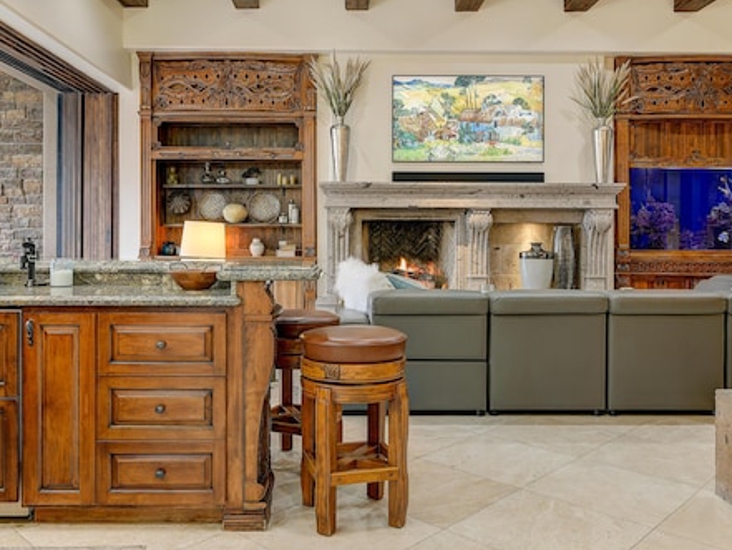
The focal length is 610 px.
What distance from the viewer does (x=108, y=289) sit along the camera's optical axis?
2591mm

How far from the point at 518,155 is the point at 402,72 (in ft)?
4.97

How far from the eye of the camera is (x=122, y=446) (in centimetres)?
237

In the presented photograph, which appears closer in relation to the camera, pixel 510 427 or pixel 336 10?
pixel 510 427

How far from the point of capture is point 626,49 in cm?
632

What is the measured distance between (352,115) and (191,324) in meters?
4.44

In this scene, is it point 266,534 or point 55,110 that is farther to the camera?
point 55,110

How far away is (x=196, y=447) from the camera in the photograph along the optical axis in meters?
2.40

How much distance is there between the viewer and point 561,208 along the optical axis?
6.37 m

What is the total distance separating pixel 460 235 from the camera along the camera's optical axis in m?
6.45

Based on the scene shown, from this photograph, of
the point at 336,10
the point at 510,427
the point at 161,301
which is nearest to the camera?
the point at 161,301

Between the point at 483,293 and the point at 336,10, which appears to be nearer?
the point at 483,293

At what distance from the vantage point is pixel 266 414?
2.49 metres

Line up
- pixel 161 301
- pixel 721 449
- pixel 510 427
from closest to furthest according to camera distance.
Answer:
pixel 161 301, pixel 721 449, pixel 510 427

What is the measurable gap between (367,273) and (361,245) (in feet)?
8.30

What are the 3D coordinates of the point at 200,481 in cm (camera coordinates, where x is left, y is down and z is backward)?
(65, 80, -241)

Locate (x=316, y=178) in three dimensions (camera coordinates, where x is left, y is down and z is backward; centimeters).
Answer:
(53, -102, -639)

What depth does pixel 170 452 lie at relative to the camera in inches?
94.1

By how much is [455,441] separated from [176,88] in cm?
473

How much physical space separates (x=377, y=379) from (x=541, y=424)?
72.6 inches

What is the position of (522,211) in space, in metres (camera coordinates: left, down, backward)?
(-1.65, -0.67, -6.48)

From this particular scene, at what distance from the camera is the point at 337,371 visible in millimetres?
2332

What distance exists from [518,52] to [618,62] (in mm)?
1102
